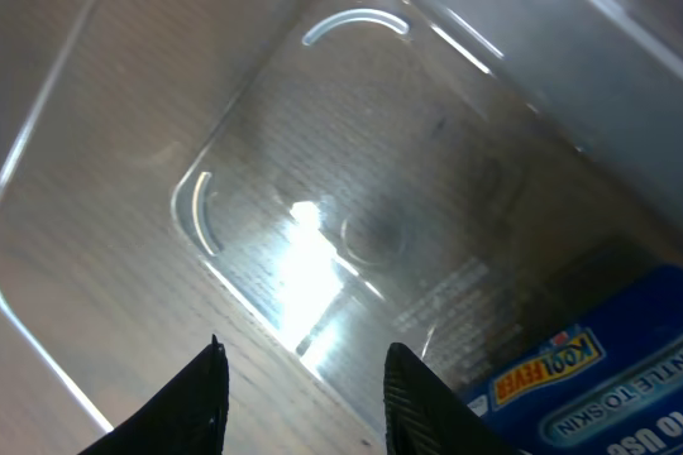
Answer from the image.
**From the wrist camera view, is the blue packet at (588,368) on the gripper's left side? Format: JSON**
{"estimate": false}

